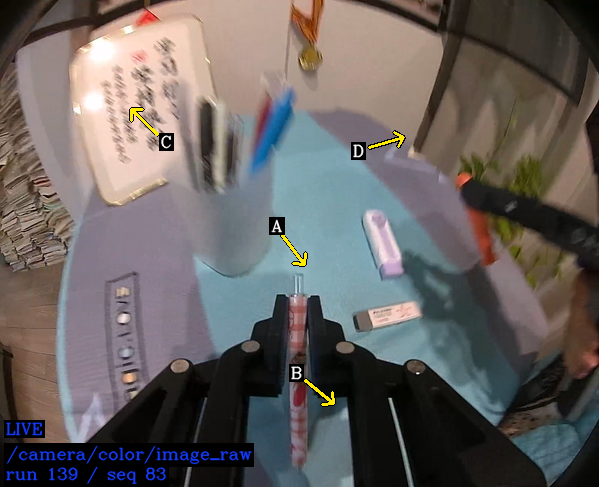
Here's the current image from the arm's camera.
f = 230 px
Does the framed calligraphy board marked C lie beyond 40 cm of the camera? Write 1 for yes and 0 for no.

0

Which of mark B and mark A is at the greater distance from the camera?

mark A

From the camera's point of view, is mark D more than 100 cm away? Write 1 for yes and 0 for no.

0

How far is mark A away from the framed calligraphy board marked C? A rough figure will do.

28 cm

